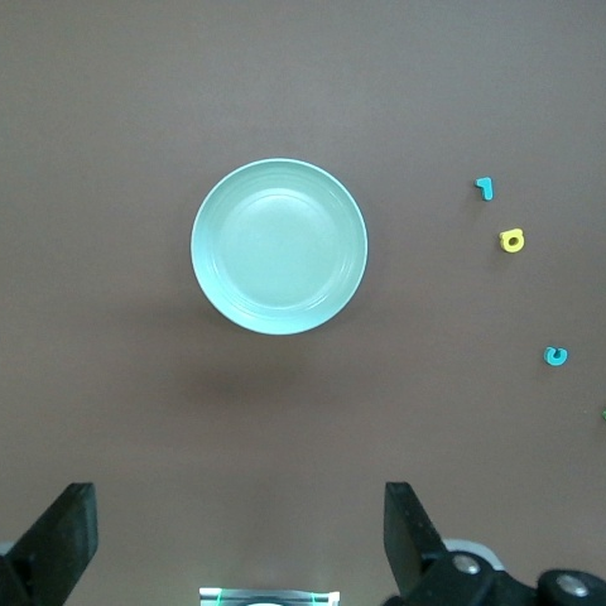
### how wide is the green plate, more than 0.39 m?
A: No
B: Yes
A

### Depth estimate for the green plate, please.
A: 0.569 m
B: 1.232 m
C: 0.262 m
A

